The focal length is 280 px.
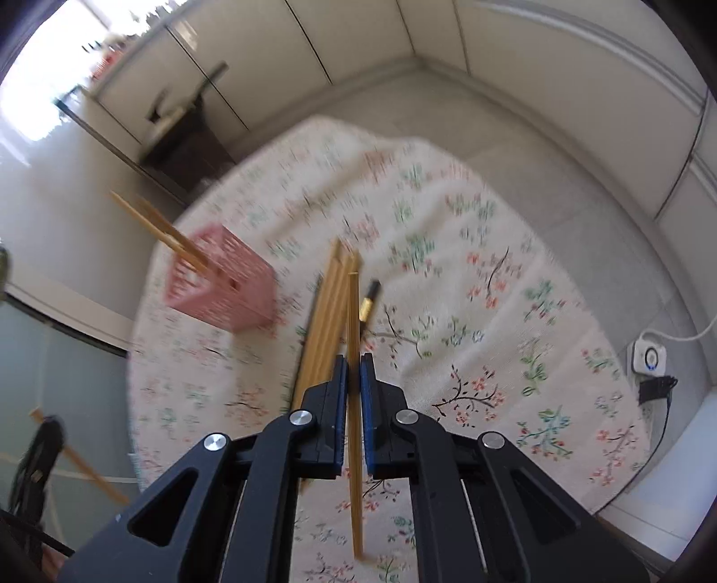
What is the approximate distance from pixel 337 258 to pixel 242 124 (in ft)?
3.388

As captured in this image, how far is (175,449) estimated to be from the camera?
0.267 metres

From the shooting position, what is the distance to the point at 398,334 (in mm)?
233

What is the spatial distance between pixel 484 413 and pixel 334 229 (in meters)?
0.241

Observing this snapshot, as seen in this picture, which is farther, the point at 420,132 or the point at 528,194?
the point at 420,132

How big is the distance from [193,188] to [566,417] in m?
1.137

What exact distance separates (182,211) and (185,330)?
87.3cm

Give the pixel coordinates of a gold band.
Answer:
(369,302)

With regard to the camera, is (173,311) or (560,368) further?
(173,311)

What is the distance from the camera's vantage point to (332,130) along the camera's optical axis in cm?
39.5

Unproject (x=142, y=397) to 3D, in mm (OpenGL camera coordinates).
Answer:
(-341, -163, -326)

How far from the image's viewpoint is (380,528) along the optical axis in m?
0.166

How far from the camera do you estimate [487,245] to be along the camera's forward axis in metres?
0.233

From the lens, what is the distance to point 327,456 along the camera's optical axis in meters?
0.064

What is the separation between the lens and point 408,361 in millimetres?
220

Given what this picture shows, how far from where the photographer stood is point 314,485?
201 mm

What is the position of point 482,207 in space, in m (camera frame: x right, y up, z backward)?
(0.130, 0.090, -0.248)

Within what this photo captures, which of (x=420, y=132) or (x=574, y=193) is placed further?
(x=420, y=132)
